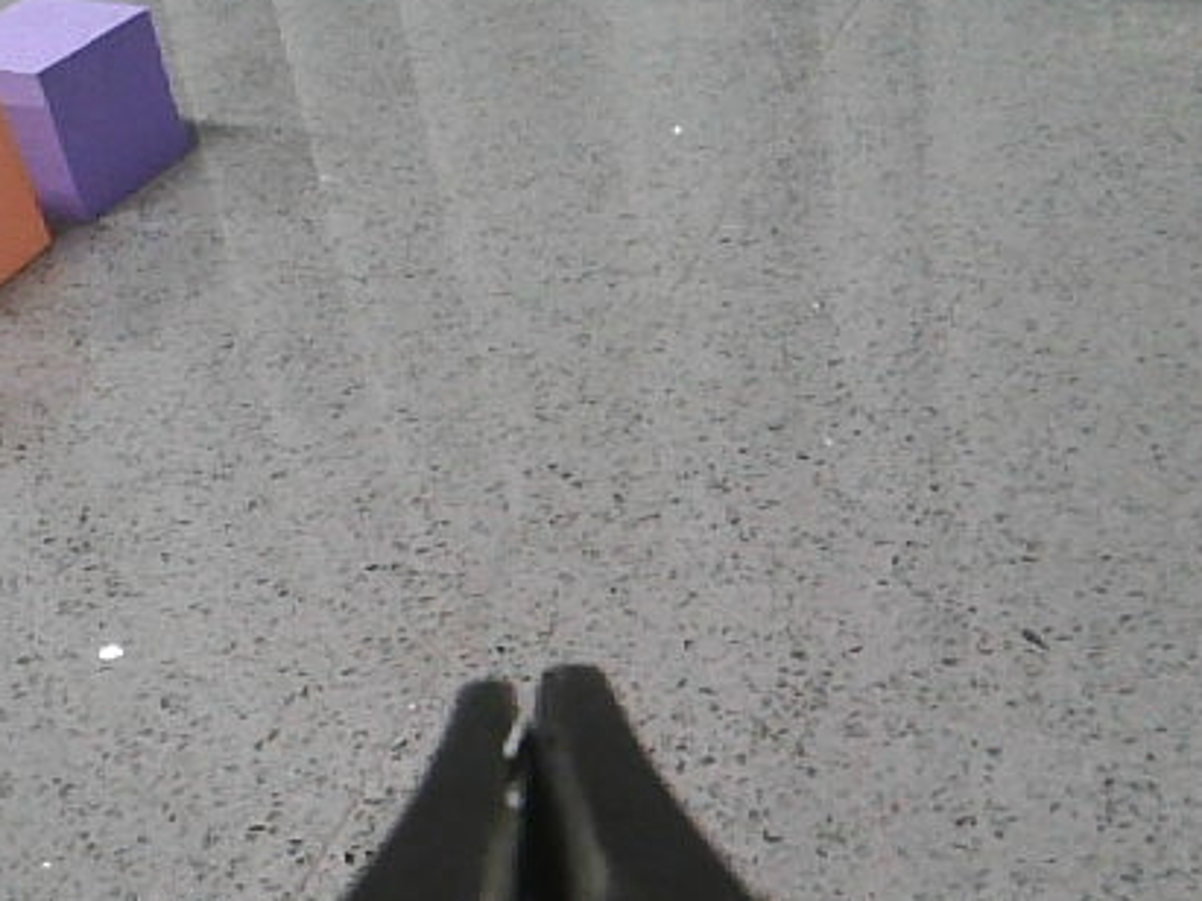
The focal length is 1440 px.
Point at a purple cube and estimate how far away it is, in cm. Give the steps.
Position in the image: (77, 80)
Endpoints: (6, 5), (136, 186)
Apparent size = sqrt((136 - 6)**2 + (186 - 5)**2) = 223 px
Physical size ~ 8.3 cm
Depth = focal length * physical size / apparent size = 1440 * 8.3 / 223 = 53.6 cm
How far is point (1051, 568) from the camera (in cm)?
33.1
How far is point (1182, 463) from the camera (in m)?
0.354
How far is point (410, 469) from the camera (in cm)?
38.9
